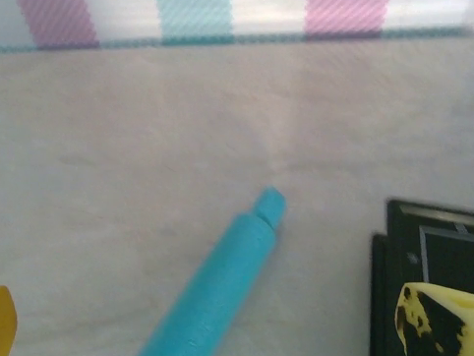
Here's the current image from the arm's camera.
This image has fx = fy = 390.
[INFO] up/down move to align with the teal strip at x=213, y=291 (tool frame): down 4in
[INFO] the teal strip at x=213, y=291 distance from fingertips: 5in
